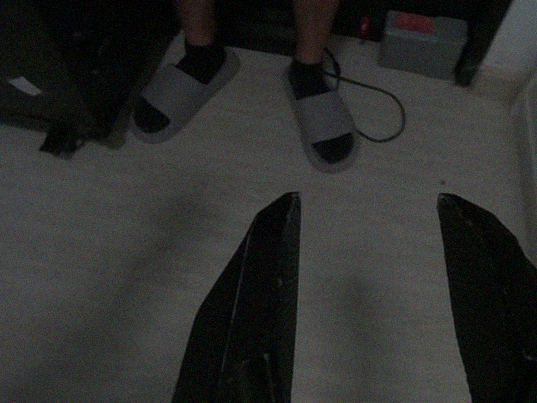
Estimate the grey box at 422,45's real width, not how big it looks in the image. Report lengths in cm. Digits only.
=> 16.8
